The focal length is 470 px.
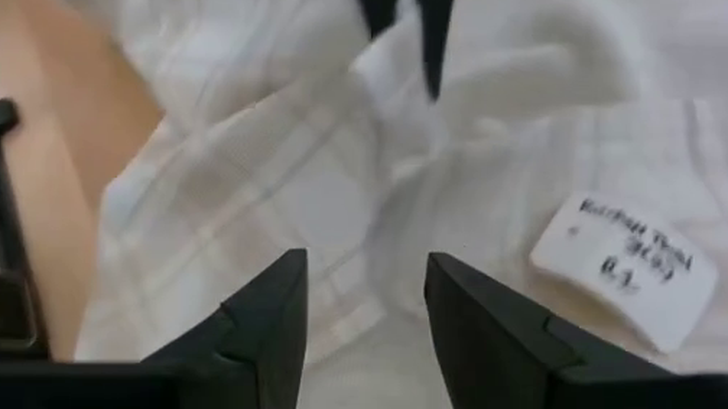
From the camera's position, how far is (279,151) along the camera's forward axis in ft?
0.690

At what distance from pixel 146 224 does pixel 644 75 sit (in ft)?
0.744

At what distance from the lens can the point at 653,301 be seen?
0.152 m

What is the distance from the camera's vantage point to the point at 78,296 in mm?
232

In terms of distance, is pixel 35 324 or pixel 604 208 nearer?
pixel 604 208

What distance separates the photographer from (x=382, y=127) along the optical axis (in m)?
0.206

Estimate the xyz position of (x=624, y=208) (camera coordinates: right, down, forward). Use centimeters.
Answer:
(8.9, 0.1, 16.7)

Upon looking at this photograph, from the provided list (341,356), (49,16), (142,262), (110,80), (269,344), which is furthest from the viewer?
(49,16)

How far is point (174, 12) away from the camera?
0.239 metres

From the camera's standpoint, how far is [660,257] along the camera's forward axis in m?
0.157

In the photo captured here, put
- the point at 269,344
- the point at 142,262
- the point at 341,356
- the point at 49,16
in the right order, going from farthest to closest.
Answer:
the point at 49,16 > the point at 142,262 > the point at 341,356 > the point at 269,344

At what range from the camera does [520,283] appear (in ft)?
0.580

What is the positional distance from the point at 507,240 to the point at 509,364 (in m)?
0.119

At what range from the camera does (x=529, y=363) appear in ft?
0.214

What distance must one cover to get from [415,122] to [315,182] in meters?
0.052

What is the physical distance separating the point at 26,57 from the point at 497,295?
1.262 ft

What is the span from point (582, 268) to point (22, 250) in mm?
283

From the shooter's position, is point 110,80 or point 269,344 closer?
point 269,344

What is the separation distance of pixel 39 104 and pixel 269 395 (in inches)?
12.83

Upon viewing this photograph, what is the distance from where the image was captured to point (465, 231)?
19.0cm

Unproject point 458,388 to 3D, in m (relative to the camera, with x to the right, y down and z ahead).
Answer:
(0.017, 0.034, 0.089)

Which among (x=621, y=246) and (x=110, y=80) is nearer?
(x=621, y=246)

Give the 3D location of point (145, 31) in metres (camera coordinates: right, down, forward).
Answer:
(-0.119, -0.094, 0.240)
